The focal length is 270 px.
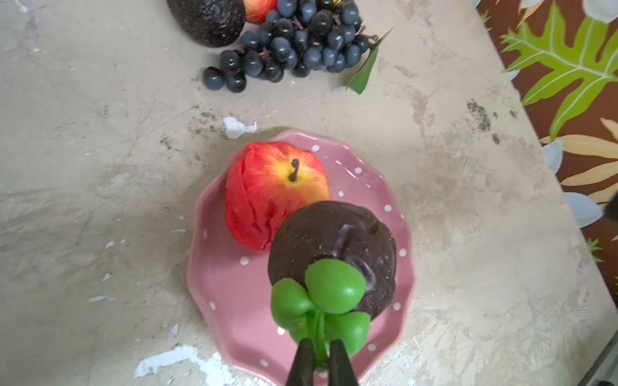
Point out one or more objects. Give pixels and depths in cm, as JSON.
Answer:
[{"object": "dark fruit", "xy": [332, 242], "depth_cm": 10.5}]

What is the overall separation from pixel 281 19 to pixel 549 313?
47.1 cm

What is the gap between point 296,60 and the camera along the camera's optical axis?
10.36 inches

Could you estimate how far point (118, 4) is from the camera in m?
0.242

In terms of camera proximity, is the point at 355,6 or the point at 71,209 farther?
the point at 355,6

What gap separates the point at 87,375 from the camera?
15.8 centimetres

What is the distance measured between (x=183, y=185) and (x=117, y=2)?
165 mm

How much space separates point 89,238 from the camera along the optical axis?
18.0cm

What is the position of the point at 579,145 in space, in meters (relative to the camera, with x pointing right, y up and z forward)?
(0.513, 0.084, 0.487)

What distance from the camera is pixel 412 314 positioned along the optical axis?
10.11 inches

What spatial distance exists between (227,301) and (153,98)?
0.165 m

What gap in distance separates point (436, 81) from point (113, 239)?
17.01 inches

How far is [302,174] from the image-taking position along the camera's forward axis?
0.552 ft

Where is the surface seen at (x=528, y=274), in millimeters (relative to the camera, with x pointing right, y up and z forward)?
(302, -105, 349)

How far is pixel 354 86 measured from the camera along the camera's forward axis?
323 mm

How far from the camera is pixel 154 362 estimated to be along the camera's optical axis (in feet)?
0.561

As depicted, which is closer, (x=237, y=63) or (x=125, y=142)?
(x=125, y=142)

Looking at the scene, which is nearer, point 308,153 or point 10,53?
point 308,153
